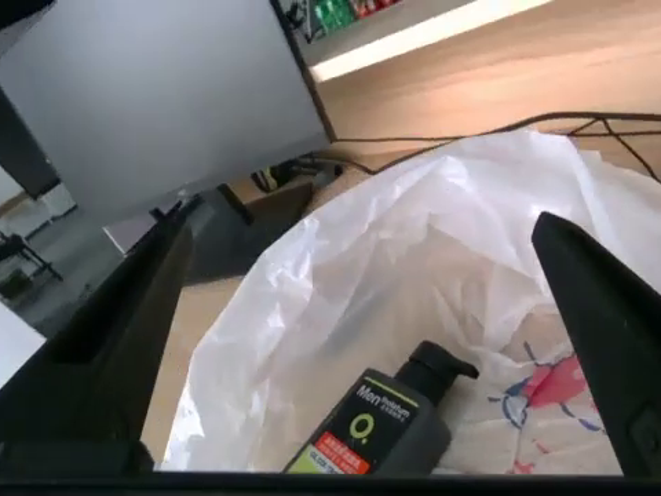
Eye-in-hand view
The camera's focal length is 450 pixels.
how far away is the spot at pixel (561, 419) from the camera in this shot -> 24.8 cm, roughly.
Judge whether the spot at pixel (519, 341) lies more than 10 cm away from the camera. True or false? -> true
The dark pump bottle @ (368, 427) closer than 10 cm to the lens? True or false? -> false
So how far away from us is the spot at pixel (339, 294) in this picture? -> The camera is 26.8 cm from the spot at pixel (339, 294).
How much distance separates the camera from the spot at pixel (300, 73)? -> That's 46.0 cm.
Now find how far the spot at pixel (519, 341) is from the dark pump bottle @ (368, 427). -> Around 11.2 cm.
